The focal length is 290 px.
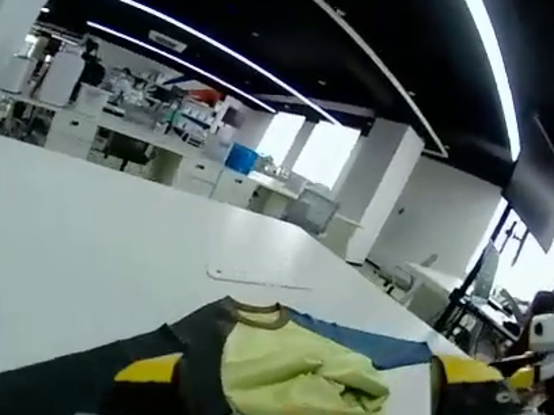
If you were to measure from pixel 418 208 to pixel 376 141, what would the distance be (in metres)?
1.54

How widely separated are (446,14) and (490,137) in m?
2.27

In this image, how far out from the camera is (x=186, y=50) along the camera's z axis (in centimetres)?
567.8

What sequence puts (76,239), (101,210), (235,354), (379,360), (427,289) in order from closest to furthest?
(235,354) → (76,239) → (379,360) → (101,210) → (427,289)

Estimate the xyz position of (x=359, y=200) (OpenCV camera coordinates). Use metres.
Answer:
(1.350, -0.138, 4.596)

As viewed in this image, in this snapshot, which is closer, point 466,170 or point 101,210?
point 101,210

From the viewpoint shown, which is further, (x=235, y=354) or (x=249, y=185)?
(x=249, y=185)

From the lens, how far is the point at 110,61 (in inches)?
190.48

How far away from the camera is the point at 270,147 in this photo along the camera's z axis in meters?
6.07

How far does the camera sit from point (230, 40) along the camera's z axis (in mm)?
4581

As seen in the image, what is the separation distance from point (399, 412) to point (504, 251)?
6.287 feet

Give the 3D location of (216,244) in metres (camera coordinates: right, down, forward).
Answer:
(-0.157, 0.094, 0.723)

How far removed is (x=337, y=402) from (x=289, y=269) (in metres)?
0.53

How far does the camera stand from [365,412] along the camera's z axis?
0.27 metres

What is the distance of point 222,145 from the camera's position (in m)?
3.06

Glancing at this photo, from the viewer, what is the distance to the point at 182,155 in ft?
7.68

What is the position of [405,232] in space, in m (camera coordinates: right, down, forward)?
(2.430, 0.444, 5.039)

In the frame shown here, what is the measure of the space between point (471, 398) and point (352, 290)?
84.9 cm

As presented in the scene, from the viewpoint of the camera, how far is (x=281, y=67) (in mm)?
4983

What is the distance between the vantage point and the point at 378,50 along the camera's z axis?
2939 mm

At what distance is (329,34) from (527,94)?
8.140 ft

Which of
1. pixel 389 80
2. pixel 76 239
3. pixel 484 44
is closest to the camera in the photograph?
pixel 76 239
